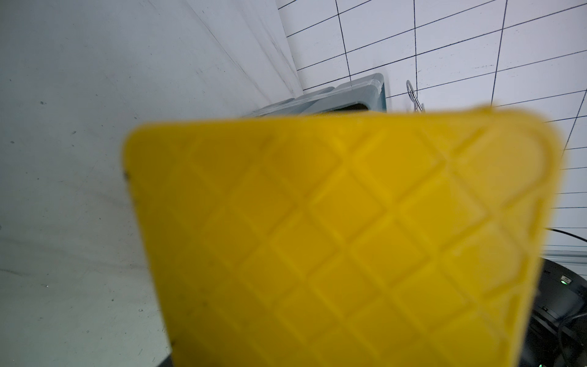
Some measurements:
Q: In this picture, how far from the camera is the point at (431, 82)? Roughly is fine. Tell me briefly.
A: The point at (431, 82) is at a depth of 51 centimeters.
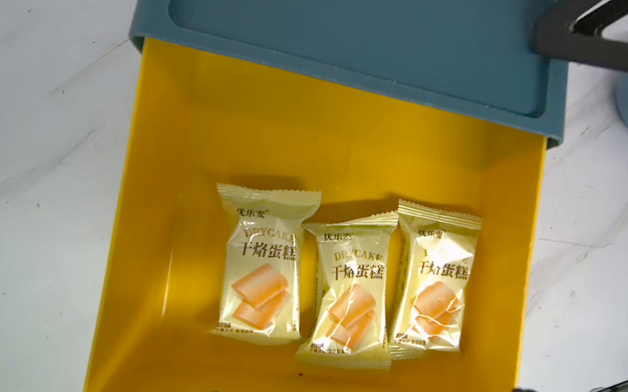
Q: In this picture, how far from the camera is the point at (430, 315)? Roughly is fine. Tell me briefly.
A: The point at (430, 315) is at a depth of 21 centimeters.
